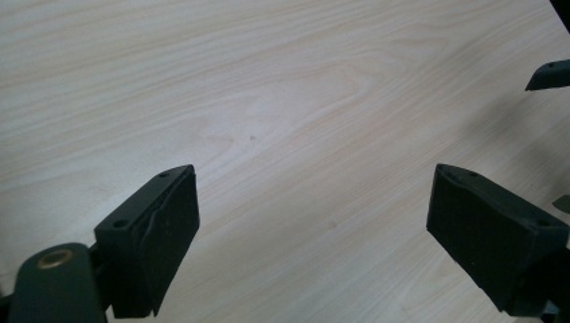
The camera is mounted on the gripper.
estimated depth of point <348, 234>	21cm
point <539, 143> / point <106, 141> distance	39cm
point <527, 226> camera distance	6cm
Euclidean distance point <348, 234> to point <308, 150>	7cm
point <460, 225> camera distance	8cm
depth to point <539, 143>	29cm
